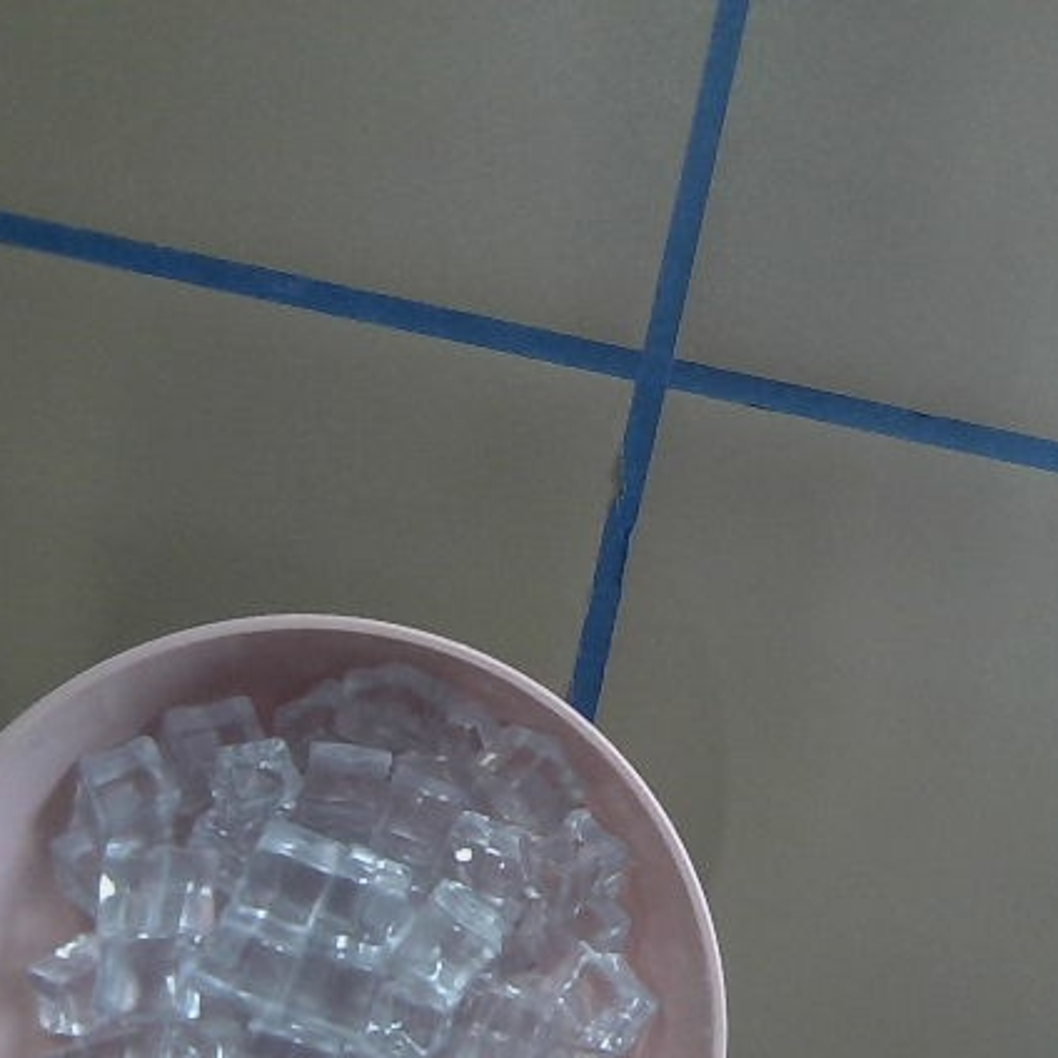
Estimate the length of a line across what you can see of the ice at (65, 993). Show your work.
Physical size ≈ 2.3 cm
Endpoints: (64, 947), (67, 1034)
Size in pixels = √((67 - 64)² + (1034 - 947)²) = 87 px
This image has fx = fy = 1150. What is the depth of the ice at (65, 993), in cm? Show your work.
Depth = focal length × physical size / size in pixels = 1150 × 2.3 / 87 = 30.4 cm
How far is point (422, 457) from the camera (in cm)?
37.6
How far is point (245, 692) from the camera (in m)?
0.32
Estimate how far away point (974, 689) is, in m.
0.39
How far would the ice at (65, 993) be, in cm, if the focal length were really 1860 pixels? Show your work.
Depth = focal length × physical size / size in pixels = 1860 × 2.3 / 87 = 49.2 cm
